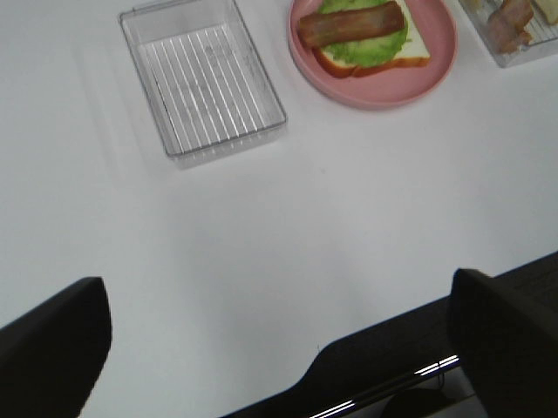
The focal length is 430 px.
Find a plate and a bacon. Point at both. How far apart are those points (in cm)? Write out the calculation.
Plate: at (392, 87), depth ≈ 52.9 cm
Bacon: at (320, 30), depth ≈ 51.1 cm
Offset in the image plane ≈ 11.1 cm
Depth offset = 52.9 - 51.1 = 1.8 cm
Straight-line distance = √(offset in the image plane² + depth offset²) = √(11.1² + 1.8²) = 11.2 cm
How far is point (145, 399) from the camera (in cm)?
39.8
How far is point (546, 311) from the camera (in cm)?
9.3
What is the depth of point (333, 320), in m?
0.436
